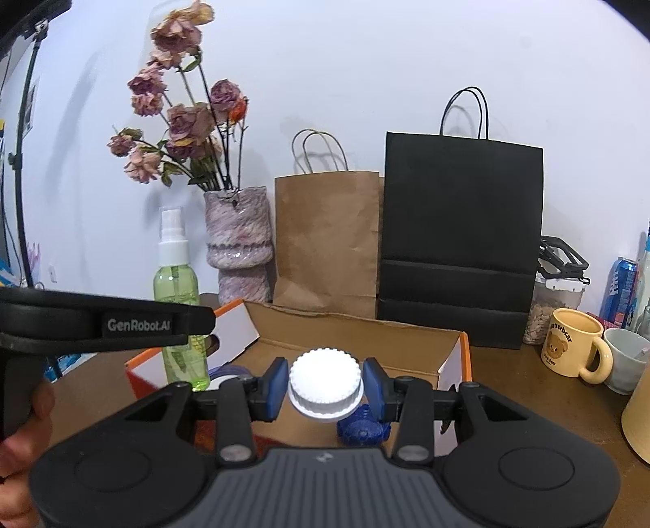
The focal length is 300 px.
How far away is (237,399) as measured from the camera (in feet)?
0.266

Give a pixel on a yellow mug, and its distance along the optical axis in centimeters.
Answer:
(575, 347), 32.0 centimeters

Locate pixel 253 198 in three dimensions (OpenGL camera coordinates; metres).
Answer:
(-0.132, 0.171, -0.516)

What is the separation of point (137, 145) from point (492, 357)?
712 millimetres

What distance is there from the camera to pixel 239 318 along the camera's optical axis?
17.42 inches

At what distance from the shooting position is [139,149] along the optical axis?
1.385 feet

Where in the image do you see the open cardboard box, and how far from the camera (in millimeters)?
(357,333), 400 millimeters

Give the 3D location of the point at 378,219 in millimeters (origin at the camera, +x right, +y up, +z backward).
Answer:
(88, 125, -499)

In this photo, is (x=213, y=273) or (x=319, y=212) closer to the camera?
(x=319, y=212)

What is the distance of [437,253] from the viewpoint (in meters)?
0.432

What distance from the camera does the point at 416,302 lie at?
0.463m

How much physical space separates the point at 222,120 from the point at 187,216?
356 millimetres

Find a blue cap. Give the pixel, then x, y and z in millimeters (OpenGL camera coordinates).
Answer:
(359, 430), at (30, -127, -257)

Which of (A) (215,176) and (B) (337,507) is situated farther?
(A) (215,176)

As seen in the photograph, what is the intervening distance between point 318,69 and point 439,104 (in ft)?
0.807

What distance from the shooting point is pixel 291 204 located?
0.549 meters

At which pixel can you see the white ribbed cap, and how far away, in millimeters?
(325,381), 135 millimeters

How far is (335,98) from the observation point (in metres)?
0.496

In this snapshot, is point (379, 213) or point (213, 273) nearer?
point (379, 213)

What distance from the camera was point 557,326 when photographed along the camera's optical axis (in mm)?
348

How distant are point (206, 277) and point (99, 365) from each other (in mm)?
389
